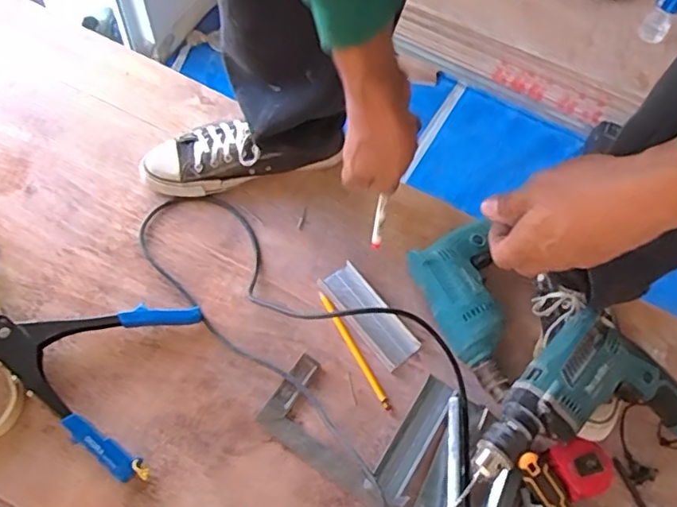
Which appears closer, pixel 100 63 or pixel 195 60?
pixel 100 63

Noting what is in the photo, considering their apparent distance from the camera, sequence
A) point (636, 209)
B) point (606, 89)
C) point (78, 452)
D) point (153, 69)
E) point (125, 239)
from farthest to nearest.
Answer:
point (606, 89)
point (153, 69)
point (125, 239)
point (78, 452)
point (636, 209)

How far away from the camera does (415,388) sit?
0.69 meters

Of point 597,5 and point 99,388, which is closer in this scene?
point 99,388

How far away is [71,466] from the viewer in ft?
2.04

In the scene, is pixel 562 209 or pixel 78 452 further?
pixel 78 452

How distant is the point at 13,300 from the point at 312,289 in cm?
36.7

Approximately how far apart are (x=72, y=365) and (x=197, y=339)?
0.482ft

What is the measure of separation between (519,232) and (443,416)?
32.1 centimetres

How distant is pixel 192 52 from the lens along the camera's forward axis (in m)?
1.78

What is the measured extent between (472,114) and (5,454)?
1548 millimetres

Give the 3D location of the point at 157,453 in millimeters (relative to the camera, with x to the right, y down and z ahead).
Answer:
(-201, 223, 630)

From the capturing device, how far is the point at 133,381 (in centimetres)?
65.8

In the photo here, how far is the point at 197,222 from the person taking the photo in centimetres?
77.1

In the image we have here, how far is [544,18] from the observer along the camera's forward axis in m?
1.71

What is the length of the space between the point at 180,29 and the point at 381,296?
140.6 centimetres

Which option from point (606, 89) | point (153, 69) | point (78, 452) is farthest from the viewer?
point (606, 89)

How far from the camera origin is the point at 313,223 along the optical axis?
0.79 metres

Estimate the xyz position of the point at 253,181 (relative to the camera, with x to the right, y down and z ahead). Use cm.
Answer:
(-12.0, -10.1, 79.8)

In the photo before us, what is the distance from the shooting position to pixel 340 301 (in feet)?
2.42

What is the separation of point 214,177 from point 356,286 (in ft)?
0.80

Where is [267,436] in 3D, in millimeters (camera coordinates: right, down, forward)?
(-82, 211, 652)

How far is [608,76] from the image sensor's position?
1.65m
